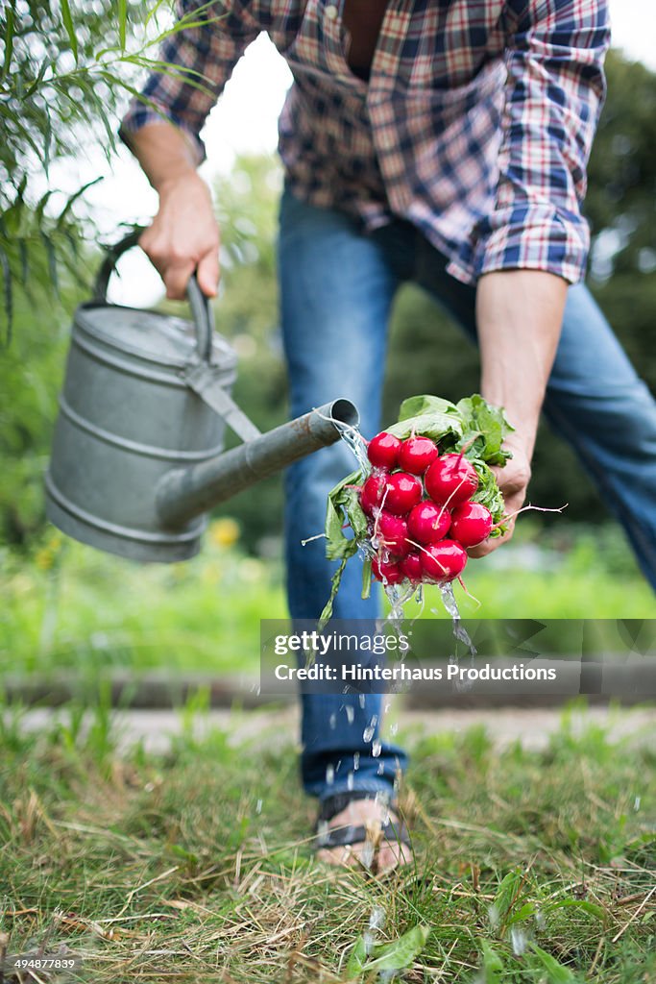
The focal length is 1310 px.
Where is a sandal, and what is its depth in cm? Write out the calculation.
Pixel: (359, 829)
Endpoints: (317, 819), (409, 836)
Size in pixels = √((409 - 317)² + (836 - 819)²) = 94 px
Physical size ≈ 10.4 cm
Distance from the camera = focal length × physical size / size in pixels = 1310 × 10.4 / 94 = 144.9 cm
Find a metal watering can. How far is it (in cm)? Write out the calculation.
Pixel: (157, 428)
Endpoints: (139, 231), (157, 558)
Size in pixels = √((157 - 139)² + (558 - 231)²) = 327 px
Physical size ≈ 39.3 cm
Distance from the camera = focal length × physical size / size in pixels = 1310 × 39.3 / 327 = 157.4 cm
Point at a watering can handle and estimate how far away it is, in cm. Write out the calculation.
Pixel: (192, 293)
Endpoints: (108, 251), (212, 332)
Size in pixels = √((212 - 108)² + (332 - 251)²) = 132 px
Physical size ≈ 15.3 cm
Distance from the camera = focal length × physical size / size in pixels = 1310 × 15.3 / 132 = 151.8 cm
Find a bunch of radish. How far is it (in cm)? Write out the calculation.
Pixel: (420, 494)
Endpoints: (322, 622), (491, 407)
Size in pixels = √((491 - 322)² + (622 - 407)²) = 273 px
Physical size ≈ 25.6 cm
Distance from the camera = focal length × physical size / size in pixels = 1310 × 25.6 / 273 = 122.8 cm
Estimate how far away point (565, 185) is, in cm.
143.4
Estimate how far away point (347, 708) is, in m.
1.535
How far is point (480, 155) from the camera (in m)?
1.660
